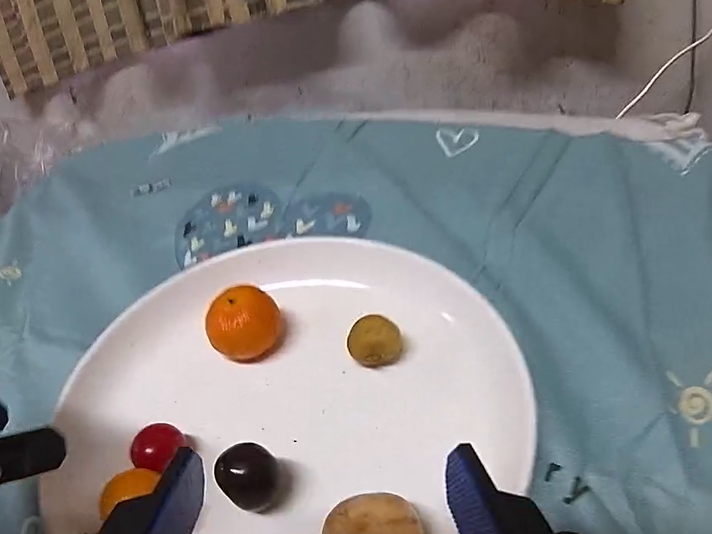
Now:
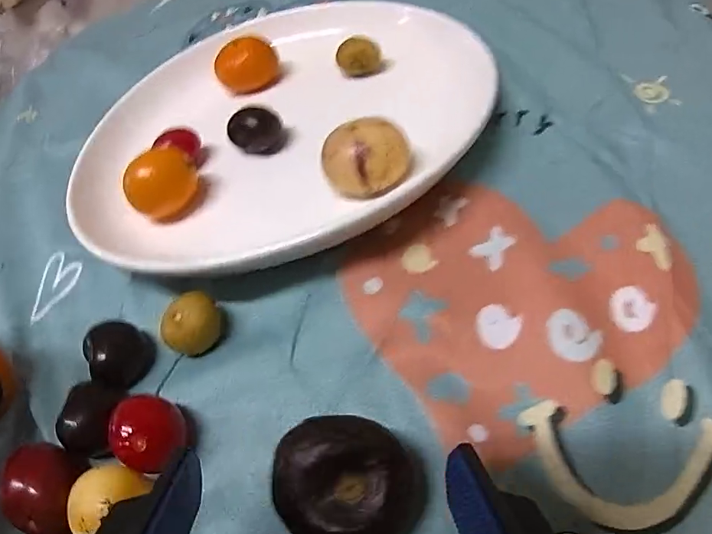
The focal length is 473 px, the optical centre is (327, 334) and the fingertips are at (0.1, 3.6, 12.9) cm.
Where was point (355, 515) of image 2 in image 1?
out of view
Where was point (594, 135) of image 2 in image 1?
[629, 497]
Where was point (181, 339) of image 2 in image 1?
out of view
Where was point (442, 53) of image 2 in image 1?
[474, 357]
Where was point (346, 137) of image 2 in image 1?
out of view
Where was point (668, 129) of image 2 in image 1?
[711, 472]
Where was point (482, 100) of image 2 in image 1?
[520, 465]
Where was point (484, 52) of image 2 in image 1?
[524, 373]
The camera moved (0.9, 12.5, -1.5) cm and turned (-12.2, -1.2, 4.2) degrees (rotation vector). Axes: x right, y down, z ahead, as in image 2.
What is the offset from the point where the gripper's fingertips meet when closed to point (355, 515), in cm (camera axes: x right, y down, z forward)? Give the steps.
In image 1: out of view, so can't triangulate
Depth ≈ 13.2 cm
Right of the camera ≈ 0.8 cm
Down from the camera ≈ 5.3 cm
Offset = (right, down, depth) − fingertips = (0.8, 5.3, 13.2) − (0.1, 3.6, 12.9) = (0.7, 1.7, 0.3) cm
Between the fingers? maybe
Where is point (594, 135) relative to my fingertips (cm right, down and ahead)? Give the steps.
In image 1: (629, 497)
Lens distortion: too large to triangulate
Depth ≈ 19.3 cm
Right of the camera ≈ 13.3 cm
Down from the camera ≈ -9.9 cm
Offset = (right, down, depth) − fingertips = (13.3, -9.9, 19.3) − (0.1, 3.6, 12.9) = (13.2, -13.5, 6.4) cm
Between the fingers? no
